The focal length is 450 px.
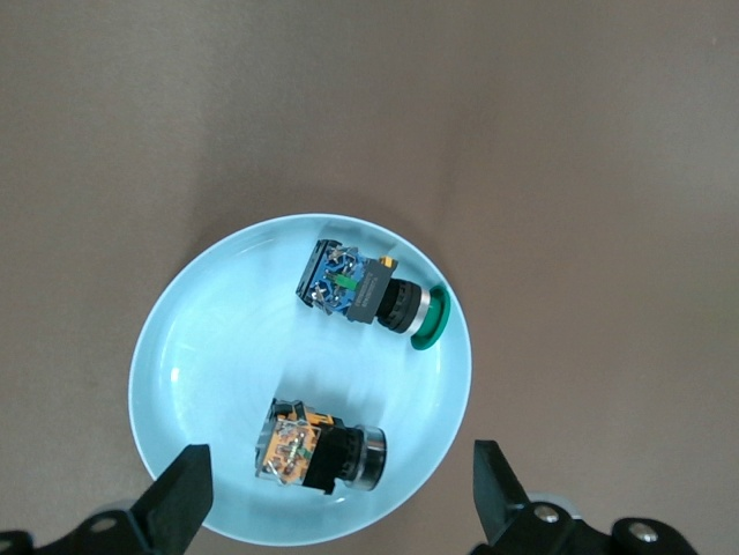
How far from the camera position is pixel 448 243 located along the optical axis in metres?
0.273

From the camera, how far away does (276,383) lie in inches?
9.88

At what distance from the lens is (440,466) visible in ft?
0.954

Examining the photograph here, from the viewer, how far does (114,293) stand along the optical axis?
22.1 cm

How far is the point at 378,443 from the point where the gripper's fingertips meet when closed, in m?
0.086

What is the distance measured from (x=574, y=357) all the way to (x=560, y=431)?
0.178 feet

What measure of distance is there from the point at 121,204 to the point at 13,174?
4.5cm

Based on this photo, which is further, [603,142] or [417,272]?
[603,142]

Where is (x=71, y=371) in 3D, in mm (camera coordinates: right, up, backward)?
(-150, -44, -219)

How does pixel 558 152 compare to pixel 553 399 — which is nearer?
pixel 558 152

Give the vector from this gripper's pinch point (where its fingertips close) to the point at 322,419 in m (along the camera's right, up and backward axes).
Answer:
(-0.017, -0.012, -0.080)

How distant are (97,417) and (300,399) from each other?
10.3 centimetres

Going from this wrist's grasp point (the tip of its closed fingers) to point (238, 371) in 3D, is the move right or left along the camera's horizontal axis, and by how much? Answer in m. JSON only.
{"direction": "left", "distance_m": 0.063}

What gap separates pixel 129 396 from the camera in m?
0.209

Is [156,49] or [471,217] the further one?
[471,217]

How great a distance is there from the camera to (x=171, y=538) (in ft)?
0.394

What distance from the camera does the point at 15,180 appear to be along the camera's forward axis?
0.667 ft

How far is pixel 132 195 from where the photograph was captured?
218mm

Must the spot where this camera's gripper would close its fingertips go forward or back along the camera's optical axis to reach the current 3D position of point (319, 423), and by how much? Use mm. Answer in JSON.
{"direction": "forward", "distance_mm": 74}

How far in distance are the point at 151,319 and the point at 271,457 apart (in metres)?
0.090

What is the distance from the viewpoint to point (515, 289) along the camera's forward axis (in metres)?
0.292

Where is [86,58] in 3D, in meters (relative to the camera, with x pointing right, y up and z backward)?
(-0.133, 0.104, -0.205)

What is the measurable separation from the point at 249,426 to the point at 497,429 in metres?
0.162

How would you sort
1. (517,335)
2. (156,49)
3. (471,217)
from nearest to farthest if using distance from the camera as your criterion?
(156,49) < (471,217) < (517,335)

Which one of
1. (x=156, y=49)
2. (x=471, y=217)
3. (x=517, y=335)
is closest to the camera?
(x=156, y=49)

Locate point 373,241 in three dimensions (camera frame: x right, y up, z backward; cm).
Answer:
(0.0, 2.3, -24.7)

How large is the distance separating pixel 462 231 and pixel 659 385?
0.691ft
